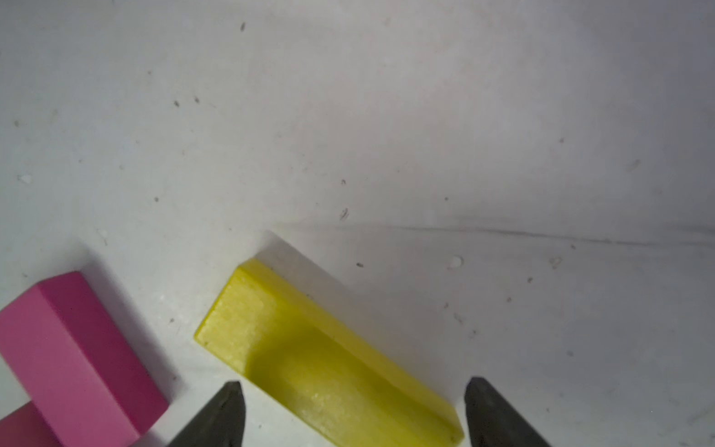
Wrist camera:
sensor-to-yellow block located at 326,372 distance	0.10 m
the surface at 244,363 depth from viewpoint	0.10 m
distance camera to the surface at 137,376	0.11 m
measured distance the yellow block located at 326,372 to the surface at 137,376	0.07 m
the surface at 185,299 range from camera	0.11 m
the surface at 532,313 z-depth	0.11 m
